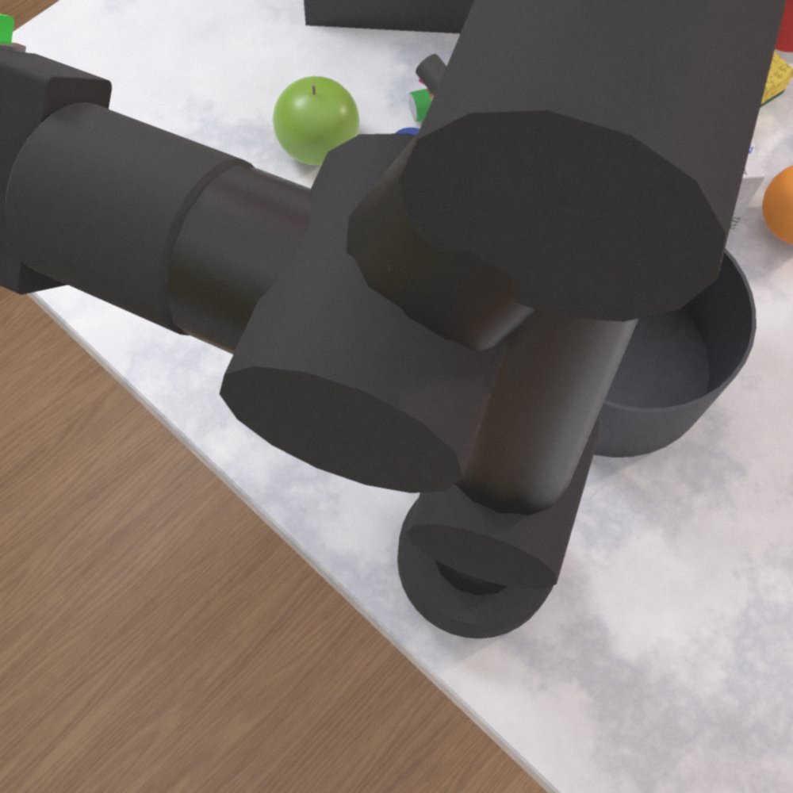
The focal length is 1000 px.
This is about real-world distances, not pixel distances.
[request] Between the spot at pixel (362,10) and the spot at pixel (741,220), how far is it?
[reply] 0.391 m.
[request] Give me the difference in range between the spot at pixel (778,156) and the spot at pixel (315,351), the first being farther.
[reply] 0.590 m.
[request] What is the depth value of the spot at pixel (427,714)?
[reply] 1.433 m.
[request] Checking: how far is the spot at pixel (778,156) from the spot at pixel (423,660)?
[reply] 0.547 m.
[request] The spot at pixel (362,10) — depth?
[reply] 0.918 m.
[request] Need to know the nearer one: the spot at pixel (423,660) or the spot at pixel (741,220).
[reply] The spot at pixel (423,660).
